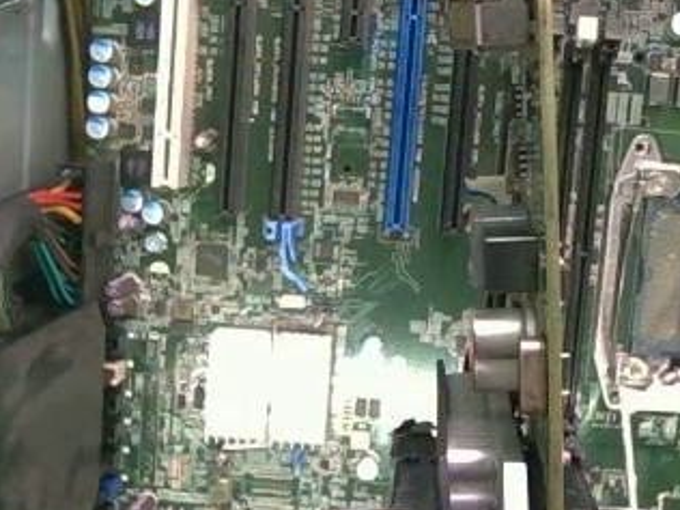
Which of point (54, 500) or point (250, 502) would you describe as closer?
point (54, 500)

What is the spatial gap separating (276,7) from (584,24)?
0.359ft

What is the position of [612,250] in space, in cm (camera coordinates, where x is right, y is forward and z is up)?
(10.0, 30.4, 0.2)

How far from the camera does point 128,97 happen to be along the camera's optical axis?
0.31 metres

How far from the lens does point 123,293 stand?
32.2 cm

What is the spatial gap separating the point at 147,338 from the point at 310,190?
0.272 ft

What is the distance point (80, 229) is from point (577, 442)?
19.4 cm

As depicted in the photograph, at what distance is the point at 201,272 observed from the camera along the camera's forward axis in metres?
0.32

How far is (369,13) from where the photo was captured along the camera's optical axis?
0.30 m

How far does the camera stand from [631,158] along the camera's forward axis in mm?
298

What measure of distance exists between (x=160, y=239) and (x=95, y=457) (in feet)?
0.26

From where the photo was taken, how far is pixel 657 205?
0.30 m

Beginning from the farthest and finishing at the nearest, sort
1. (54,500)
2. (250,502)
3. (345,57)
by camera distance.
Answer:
1. (250,502)
2. (345,57)
3. (54,500)

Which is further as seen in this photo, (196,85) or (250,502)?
(250,502)

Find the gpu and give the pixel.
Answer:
(545, 298)

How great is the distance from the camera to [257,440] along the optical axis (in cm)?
32.8

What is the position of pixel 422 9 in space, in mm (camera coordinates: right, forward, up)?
(29, 295, 87)

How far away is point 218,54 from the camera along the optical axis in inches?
12.14
